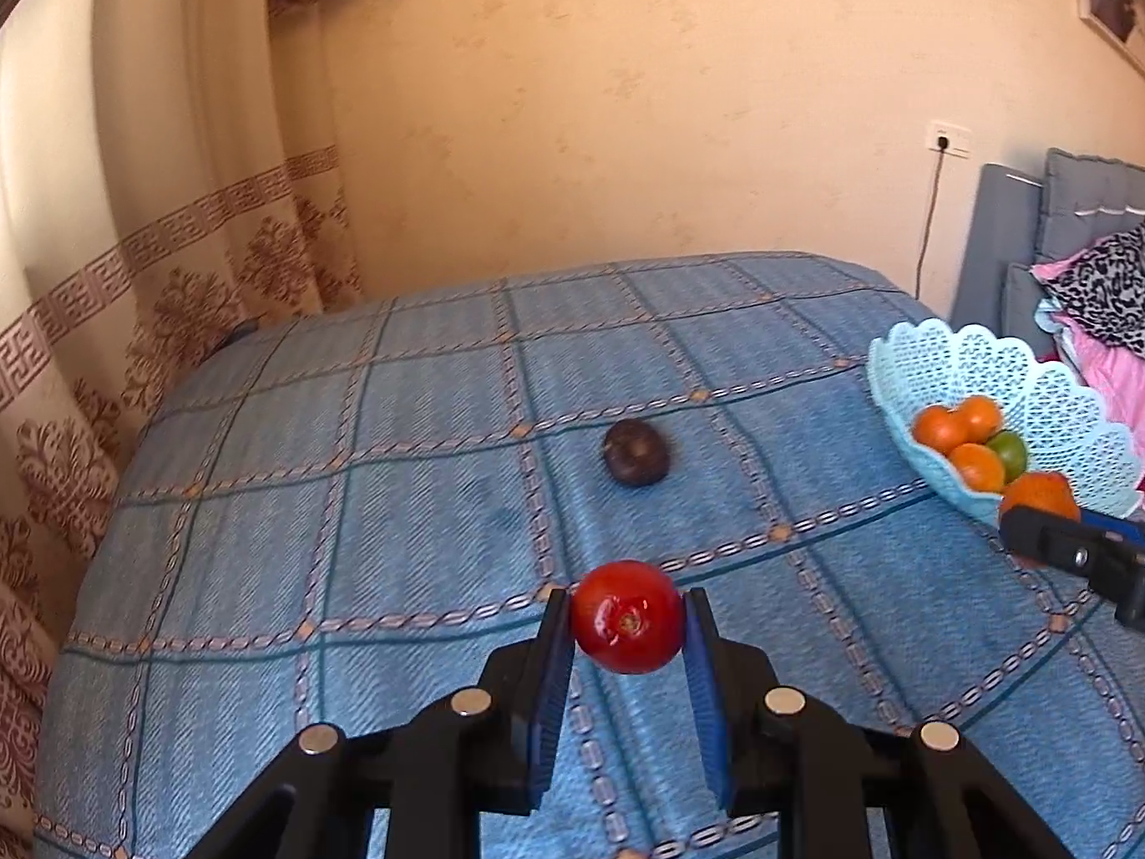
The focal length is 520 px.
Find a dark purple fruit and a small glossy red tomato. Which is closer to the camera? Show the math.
Dark purple fruit: at (635, 454), depth ≈ 28.8 cm
Small glossy red tomato: at (625, 616), depth ≈ 11.0 cm
Compare the depths: 11.0 < 28.8
Answer: small glossy red tomato
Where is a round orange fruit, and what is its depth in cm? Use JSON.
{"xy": [978, 465], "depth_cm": 25.3}
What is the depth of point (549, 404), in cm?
35.1
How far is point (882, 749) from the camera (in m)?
0.069
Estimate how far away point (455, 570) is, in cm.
25.2
